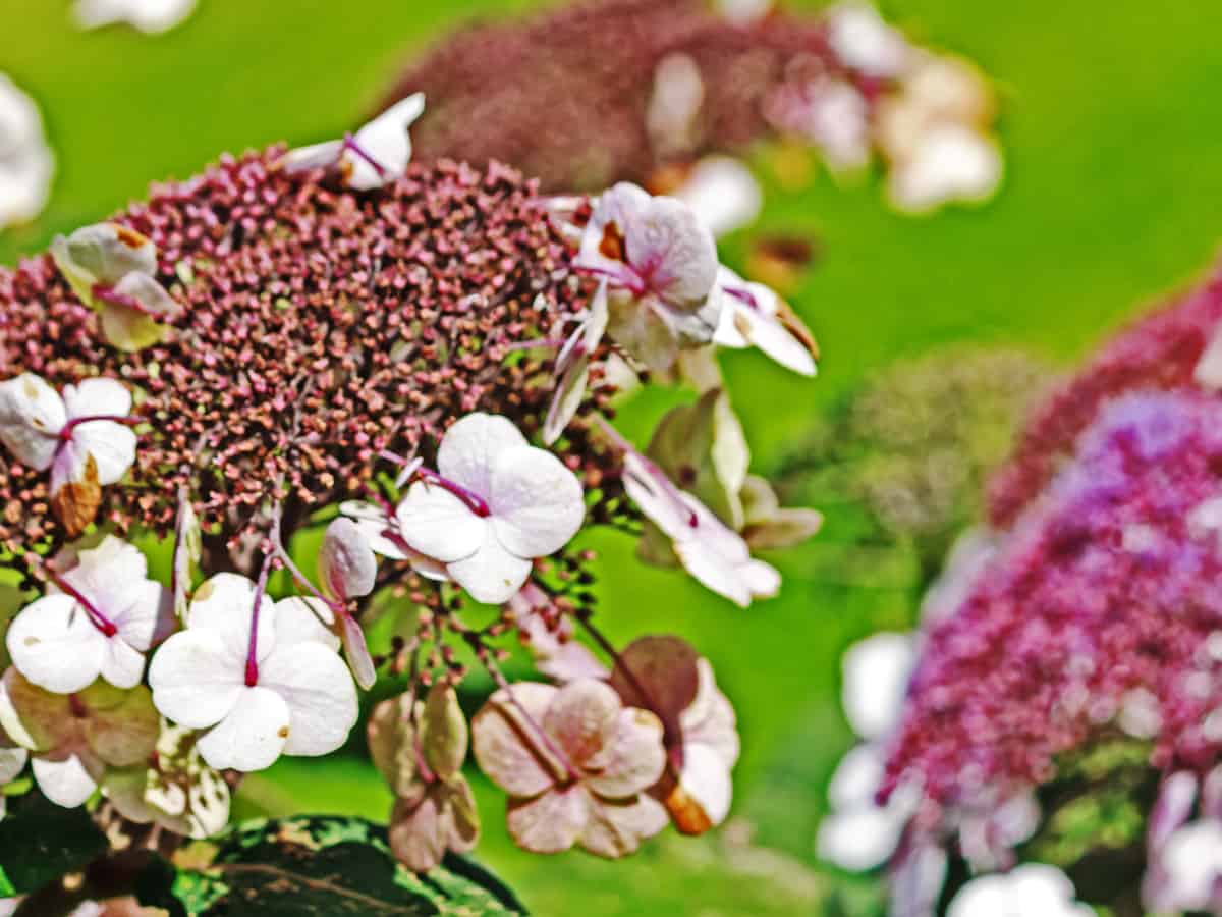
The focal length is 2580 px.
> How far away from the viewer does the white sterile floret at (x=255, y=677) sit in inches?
The estimated depth of the white sterile floret at (x=255, y=677) from the camera is 15.1 inches.
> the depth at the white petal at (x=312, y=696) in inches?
Looking through the camera, the white petal at (x=312, y=696) is about 15.1 inches away.
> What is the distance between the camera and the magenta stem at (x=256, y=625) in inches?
Relative to the camera, the magenta stem at (x=256, y=625) sits at a depth of 15.1 inches.
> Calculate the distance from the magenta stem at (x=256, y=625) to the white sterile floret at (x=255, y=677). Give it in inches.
As the crow flies, the magenta stem at (x=256, y=625) to the white sterile floret at (x=255, y=677) is 0.3 inches.
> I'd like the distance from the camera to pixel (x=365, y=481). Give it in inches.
From where the picture was taken, pixel (x=365, y=481) is about 15.8 inches away.
